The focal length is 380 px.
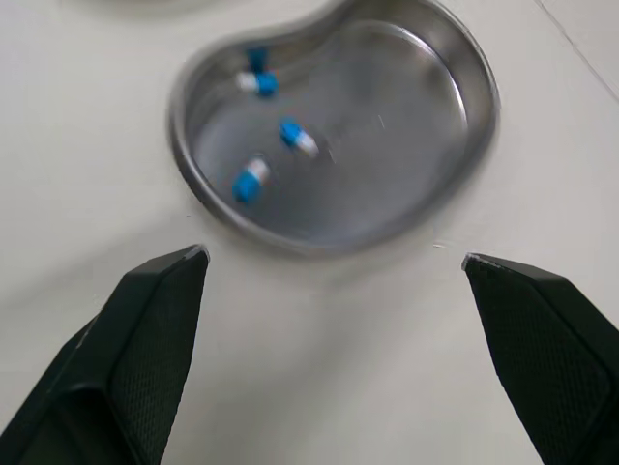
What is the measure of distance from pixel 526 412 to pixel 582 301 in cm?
2.5

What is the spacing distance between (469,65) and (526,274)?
0.17 metres

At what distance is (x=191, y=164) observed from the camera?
0.15 m

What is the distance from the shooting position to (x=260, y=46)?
17.4 cm

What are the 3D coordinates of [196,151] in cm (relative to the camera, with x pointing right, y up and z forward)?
(-4.7, 3.6, 15.9)

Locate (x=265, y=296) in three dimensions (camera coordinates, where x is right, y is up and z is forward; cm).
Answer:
(-1.8, -2.6, 15.8)

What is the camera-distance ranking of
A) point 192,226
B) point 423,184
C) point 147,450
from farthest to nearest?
1. point 423,184
2. point 192,226
3. point 147,450

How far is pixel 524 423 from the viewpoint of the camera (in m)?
0.07

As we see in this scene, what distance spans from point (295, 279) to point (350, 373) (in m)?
0.04

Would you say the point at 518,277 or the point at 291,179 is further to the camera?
the point at 291,179

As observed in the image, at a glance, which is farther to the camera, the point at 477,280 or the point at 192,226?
the point at 192,226

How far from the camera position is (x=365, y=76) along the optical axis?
0.671ft

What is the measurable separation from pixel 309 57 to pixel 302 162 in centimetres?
5.7

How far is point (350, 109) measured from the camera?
7.82 inches

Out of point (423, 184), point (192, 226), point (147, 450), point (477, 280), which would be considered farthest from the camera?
point (423, 184)

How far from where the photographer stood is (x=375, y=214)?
17.8 cm

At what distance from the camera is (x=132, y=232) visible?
6.05 inches

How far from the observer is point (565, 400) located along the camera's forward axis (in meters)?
0.06

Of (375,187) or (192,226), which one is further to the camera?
(375,187)

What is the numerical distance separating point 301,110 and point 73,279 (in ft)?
0.42

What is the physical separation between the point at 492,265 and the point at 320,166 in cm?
11.2

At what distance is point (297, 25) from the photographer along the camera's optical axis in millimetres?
203

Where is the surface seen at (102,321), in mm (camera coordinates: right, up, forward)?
(-34, -14, 61)
